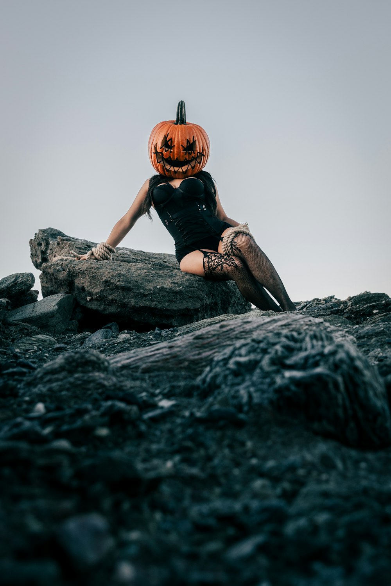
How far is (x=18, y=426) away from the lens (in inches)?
68.2

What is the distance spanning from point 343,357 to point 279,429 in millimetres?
445

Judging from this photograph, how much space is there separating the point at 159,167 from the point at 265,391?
5221 millimetres

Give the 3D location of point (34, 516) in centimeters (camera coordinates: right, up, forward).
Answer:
(-42, -58, 106)

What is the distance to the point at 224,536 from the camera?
1.16 meters

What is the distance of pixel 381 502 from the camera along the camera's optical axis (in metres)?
1.29

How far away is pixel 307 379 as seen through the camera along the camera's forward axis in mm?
1767

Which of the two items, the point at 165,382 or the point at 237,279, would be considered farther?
the point at 237,279

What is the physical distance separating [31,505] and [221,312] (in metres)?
5.60

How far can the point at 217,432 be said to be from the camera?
169cm

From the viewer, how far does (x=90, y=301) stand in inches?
238

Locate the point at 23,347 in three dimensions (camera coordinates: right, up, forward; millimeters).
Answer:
(-1937, -609, 4605)

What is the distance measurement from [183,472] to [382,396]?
40.9 inches

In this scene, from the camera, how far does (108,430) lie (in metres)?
1.68

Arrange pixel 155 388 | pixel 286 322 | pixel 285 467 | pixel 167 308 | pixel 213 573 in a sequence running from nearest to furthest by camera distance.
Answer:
pixel 213 573
pixel 285 467
pixel 155 388
pixel 286 322
pixel 167 308

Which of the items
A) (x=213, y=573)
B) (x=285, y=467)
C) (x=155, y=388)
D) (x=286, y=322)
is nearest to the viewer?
(x=213, y=573)

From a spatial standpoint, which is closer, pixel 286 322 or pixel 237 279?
pixel 286 322

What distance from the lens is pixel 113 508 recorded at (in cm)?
117

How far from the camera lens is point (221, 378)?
2.09m

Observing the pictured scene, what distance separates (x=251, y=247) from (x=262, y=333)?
3.19 m

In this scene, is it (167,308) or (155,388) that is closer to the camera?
(155,388)

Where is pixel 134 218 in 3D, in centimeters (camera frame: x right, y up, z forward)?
(-98, 119, 654)

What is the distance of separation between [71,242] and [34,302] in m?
1.27
